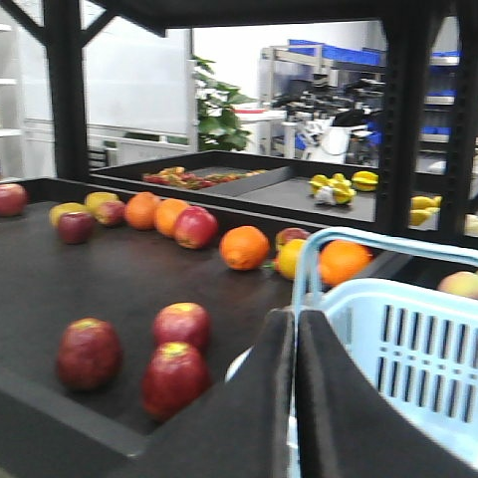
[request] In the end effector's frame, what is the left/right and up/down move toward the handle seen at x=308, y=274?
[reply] Move the gripper 1.6 centimeters right and 14.7 centimeters down.
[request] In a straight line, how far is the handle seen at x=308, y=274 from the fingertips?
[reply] I'd put it at 35.8 centimeters.
